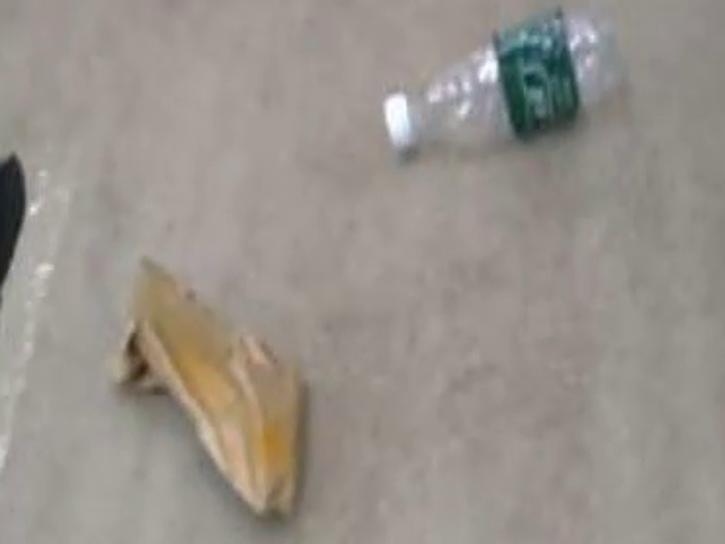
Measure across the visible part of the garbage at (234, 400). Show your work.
Physical size ≈ 15.5 cm
Opposite edges: (132, 304), (298, 461)
Size in pixels = sqrt((298 - 132)^2 + (461 - 304)^2) = 228 px
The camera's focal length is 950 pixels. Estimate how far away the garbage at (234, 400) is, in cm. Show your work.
Distance from the camera = focal length * physical size / size in pixels = 950 * 15.5 / 228 = 64.6 cm
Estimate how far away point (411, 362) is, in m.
0.66
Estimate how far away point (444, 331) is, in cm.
66.2
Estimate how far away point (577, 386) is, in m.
0.61
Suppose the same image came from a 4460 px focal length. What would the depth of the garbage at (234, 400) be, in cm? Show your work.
Distance from the camera = focal length * physical size / size in pixels = 4460 * 15.5 / 228 = 303.2 cm
